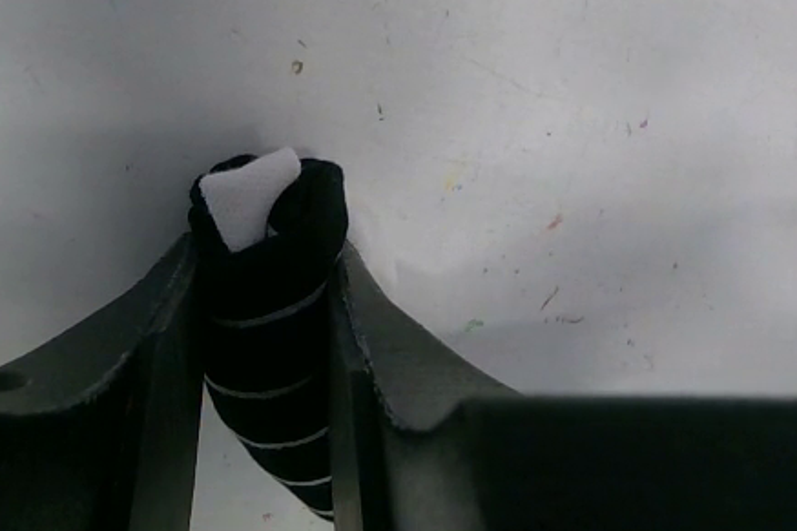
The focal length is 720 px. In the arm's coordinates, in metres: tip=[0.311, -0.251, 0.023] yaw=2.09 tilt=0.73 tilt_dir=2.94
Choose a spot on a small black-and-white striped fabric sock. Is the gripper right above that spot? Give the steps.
Small black-and-white striped fabric sock: at (270, 219)
Going straight down, the gripper lands at: (269, 253)
Gap right in the picture ≈ -0.003 m
Gap up in the picture ≈ 0.012 m
Picture right, in the arm's axes = (cos(yaw), sin(yaw)) = (cos(2.09), sin(2.09)) = (-0.496, 0.868)
Picture up, in the arm's axes = (-sin(yaw), cos(yaw)) = (-0.868, -0.496)
Move = gap right × picture right + gap up × picture up = -0.003 × (-0.496, 0.868) + 0.012 × (-0.868, -0.496) = (-0.009, -0.009) m
Goal = tip + move = (0.311, -0.251) + (-0.009, -0.009) = (0.302, -0.260) m
Distance to move = √((-0.009)² + (-0.009)²) = 0.013 m
Lined up (within 0.02 m)? 0.013 < 0.02, so yes
